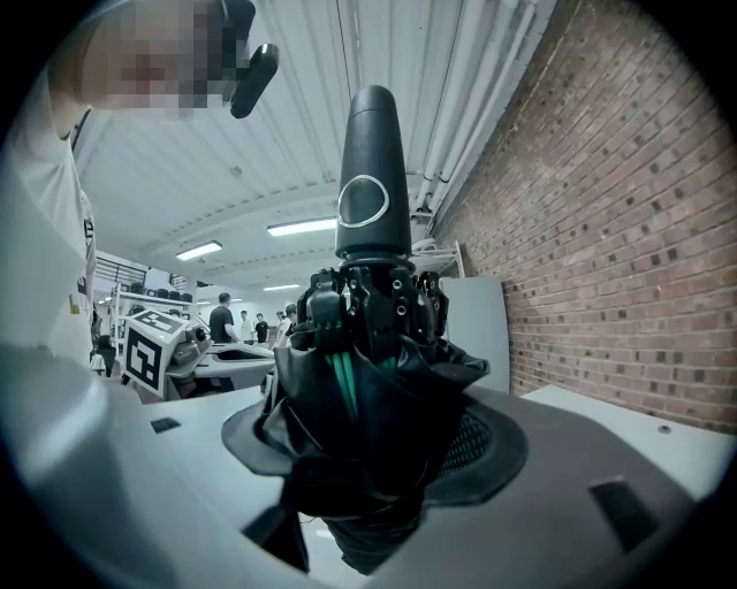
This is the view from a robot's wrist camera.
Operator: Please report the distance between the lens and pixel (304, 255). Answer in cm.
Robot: roughly 388 cm
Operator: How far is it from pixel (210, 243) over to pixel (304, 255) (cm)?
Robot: roughly 203 cm
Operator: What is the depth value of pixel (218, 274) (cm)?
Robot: roughly 376 cm
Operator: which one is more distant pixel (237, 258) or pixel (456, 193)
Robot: pixel (237, 258)
